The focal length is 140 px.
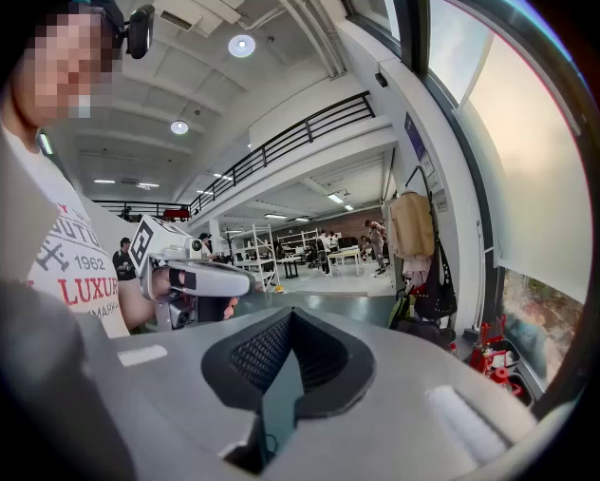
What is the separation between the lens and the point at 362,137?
2.006 metres

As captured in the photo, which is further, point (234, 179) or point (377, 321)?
point (234, 179)

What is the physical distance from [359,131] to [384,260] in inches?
151.85

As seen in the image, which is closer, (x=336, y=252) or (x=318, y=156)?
(x=318, y=156)

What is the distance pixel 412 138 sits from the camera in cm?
112.7

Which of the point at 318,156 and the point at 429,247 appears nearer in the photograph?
the point at 429,247

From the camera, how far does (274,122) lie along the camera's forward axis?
3272mm

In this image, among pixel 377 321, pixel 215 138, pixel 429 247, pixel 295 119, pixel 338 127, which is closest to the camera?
pixel 429 247

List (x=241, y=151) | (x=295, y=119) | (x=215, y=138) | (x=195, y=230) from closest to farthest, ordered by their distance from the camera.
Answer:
(x=295, y=119), (x=215, y=138), (x=241, y=151), (x=195, y=230)

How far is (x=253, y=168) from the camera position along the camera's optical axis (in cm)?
365.6

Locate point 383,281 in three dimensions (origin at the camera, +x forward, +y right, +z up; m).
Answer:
(3.362, 2.152, -1.073)

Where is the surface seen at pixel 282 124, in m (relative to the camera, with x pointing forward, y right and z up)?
(3.144, -0.453, 3.055)

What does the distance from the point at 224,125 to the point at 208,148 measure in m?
1.126

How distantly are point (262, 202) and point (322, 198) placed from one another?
2173 millimetres

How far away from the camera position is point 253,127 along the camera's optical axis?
3724 mm

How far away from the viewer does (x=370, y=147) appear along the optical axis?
198.2cm

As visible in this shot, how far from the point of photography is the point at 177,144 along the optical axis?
11.290ft

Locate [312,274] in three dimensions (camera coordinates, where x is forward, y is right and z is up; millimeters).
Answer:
(5880, 534, -1406)

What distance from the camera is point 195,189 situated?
5.712m

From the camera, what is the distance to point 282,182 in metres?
2.932

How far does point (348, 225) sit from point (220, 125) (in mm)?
6089

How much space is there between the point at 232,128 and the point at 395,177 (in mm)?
4922

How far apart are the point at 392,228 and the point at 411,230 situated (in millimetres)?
225
